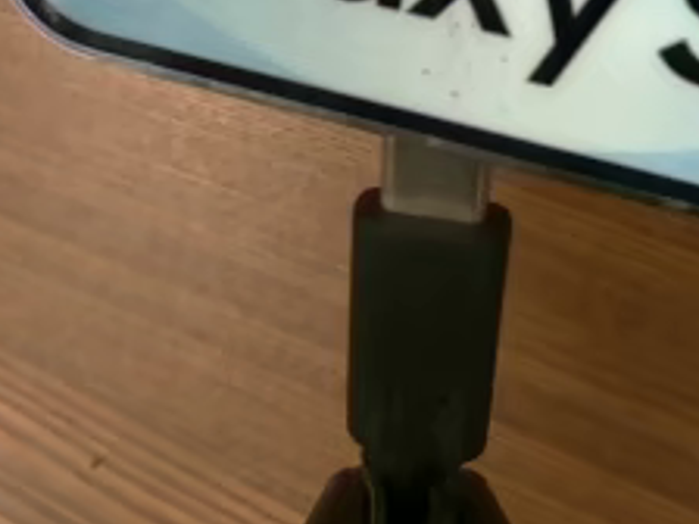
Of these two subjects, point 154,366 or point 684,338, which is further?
point 154,366

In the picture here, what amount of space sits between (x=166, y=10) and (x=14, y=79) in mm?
293

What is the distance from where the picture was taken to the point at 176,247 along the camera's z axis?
32.1cm

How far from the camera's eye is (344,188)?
1.006 ft

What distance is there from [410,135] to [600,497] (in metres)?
0.227

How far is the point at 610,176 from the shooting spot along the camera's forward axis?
0.226 feet

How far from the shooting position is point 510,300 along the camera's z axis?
0.949 feet

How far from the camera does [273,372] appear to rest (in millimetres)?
308

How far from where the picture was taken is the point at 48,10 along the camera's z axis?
74 mm

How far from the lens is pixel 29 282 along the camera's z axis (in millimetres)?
334

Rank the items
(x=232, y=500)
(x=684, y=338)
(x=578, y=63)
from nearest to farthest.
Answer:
1. (x=578, y=63)
2. (x=684, y=338)
3. (x=232, y=500)

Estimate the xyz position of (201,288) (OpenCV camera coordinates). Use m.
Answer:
(-0.045, 0.007, 0.317)

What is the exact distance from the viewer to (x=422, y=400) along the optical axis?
0.295 ft

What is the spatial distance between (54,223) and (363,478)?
0.264 m

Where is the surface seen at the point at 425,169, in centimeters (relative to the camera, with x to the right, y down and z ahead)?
(0.6, -0.8, 8.4)

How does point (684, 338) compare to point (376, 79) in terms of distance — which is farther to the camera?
point (684, 338)

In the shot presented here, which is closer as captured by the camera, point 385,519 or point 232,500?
point 385,519

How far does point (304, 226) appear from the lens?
309mm

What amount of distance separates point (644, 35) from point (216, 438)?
26.2 cm

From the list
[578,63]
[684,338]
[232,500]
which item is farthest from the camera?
[232,500]

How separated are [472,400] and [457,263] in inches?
0.50

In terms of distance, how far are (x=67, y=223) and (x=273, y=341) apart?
0.081 metres

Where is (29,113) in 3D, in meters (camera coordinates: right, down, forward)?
(-0.106, -0.050, 0.341)
